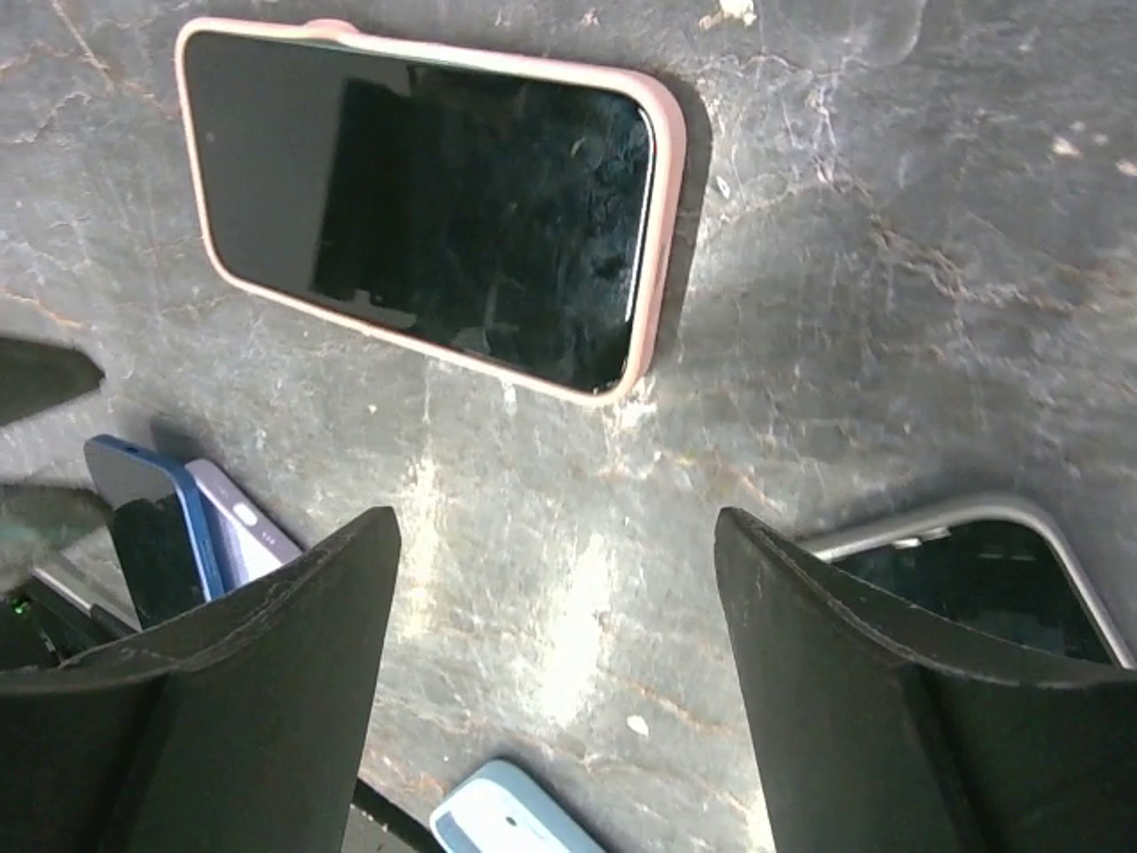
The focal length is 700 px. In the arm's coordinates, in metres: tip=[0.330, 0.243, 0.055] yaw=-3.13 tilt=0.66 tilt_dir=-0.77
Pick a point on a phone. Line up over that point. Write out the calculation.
Phone: at (464, 205)
Where the gripper would land: (639, 445)
Error right in the image ≈ -0.042 m
Error up in the image ≈ 0.060 m
Image right, in the arm's axes = (cos(yaw), sin(yaw)) = (cos(-3.13), sin(-3.13)) = (-1.000, -0.012)
Image up, in the arm's axes = (-sin(yaw), cos(yaw)) = (0.012, -1.000)
Move = error right × image right + error up × image up = -0.042 × (-1.000, -0.012) + 0.060 × (0.012, -1.000) = (0.043, -0.059) m
New position = tip + move = (0.330, 0.243) + (0.043, -0.059) = (0.373, 0.184) m
Distance to move = √(0.043² + (-0.059)²) = 0.073 m
Lined up before the move (within 0.02 m)? 0.073 ≥ 0.02, so no
